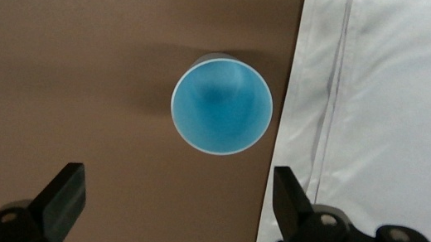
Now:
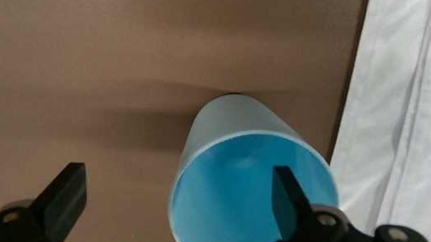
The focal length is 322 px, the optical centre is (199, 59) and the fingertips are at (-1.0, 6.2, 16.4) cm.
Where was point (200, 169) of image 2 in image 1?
[191, 99]
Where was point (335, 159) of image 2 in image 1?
[287, 100]
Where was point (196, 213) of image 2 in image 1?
[188, 121]
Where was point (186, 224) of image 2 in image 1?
[183, 121]
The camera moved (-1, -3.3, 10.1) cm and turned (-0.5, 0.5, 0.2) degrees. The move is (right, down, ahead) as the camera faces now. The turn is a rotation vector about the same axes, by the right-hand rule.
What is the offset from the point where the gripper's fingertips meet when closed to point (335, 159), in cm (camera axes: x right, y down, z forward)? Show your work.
In image 1: (287, 100)
Lens distortion: small
Corrected for the turn = (287, 100) rotated by (0.5, -0.5, -0.2) degrees = (284, 97)
Disparity in y = 97 - 159 = -62 px
Pixels from centre = 97 - 59 = 38 px
Depth = (focal length * move down - pixels from centre * move ahead) / disparity = (322 * (-3.3) - 38 * 10.1) / (-62) = (-1062.6 - 383.8) / (-62) = -1446.4 / (-62) = 23.3 cm
Right of the camera = (x - centre x) * depth / focal length = (335 - 199) * 23.3 / 322 = 9.8 cm
Down from the camera = (y - centre y) * depth / focal length = (159 - 59) * 23.3 / 322 = 7.2 cm
Offset = (right, down, depth) - fingertips = (9.8, 7.2, 23.3) - (-1.0, 6.2, 16.4) = (10.8, 1.0, 6.9) cm
Between the fingers? no
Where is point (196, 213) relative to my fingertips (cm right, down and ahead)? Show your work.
In image 1: (188, 121)
Lens distortion: small
Corrected for the turn = (188, 121) rotated by (0.5, -0.5, -0.2) degrees = (185, 118)
Disparity in y = 118 - 213 = -95 px
Pixels from centre = 118 - 59 = 59 px
Depth = (focal length * move down - pixels from centre * move ahead) / disparity = (322 * (-3.3) - 59 * 10.1) / (-95) = (-1062.6 - 595.9) / (-95) = -1658.5 / (-95) = 17.5 cm
Right of the camera = (x - centre x) * depth / focal length = (196 - 199) * 17.5 / 322 = -0.2 cm
Down from the camera = (y - centre y) * depth / focal length = (213 - 59) * 17.5 / 322 = 8.4 cm
Offset = (right, down, depth) - fingertips = (-0.2, 8.4, 17.5) - (-1.0, 6.2, 16.4) = (0.8, 2.2, 1.1) cm
Between the fingers? no
